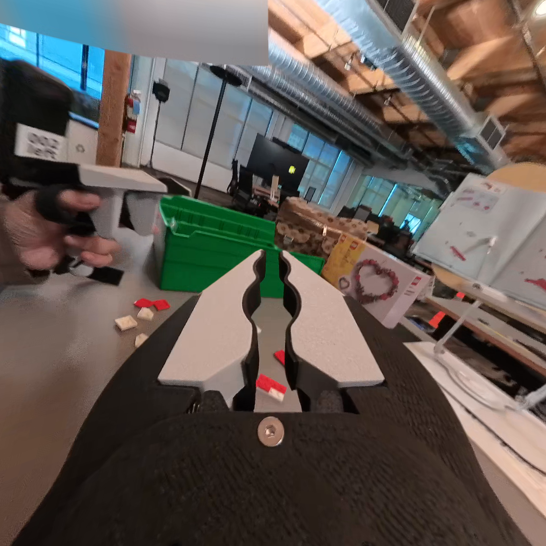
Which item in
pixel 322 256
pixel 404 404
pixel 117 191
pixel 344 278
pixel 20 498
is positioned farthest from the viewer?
pixel 322 256

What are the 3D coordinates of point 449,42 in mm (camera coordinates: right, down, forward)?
(2386, -3113, 3098)

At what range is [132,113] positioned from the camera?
2.291m

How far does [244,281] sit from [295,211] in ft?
2.125

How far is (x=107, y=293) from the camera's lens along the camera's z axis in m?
0.285

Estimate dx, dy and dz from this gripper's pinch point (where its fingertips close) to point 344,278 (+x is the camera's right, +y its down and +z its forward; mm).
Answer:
(188, 28, 446)

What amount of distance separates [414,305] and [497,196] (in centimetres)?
364.6

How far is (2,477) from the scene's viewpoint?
0.127 m

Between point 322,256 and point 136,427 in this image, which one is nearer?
point 136,427

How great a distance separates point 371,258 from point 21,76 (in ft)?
1.900

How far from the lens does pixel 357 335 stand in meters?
0.078

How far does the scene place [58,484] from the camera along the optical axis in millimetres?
47

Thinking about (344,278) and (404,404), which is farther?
(344,278)

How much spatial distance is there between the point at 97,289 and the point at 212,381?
0.298 meters

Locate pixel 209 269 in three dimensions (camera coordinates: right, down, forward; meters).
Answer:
(-0.095, -0.006, 0.345)

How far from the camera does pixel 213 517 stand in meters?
0.039

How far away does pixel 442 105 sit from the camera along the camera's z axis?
2.995m

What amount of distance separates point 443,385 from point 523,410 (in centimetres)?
16.3

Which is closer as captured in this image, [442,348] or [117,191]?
[117,191]

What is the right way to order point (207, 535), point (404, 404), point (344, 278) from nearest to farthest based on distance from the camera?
point (207, 535) < point (404, 404) < point (344, 278)

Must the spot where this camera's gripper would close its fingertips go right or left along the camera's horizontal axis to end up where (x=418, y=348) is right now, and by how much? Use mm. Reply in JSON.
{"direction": "right", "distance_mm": 297}

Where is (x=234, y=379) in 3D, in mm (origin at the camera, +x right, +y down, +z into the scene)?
(-12, 32, 69)

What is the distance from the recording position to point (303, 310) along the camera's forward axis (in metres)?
0.089

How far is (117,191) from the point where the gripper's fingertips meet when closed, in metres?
0.142

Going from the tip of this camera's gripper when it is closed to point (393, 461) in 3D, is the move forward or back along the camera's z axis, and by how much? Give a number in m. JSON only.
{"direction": "back", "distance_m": 0.108}

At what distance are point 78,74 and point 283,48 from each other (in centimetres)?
362.2

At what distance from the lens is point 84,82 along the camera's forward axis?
4.109m
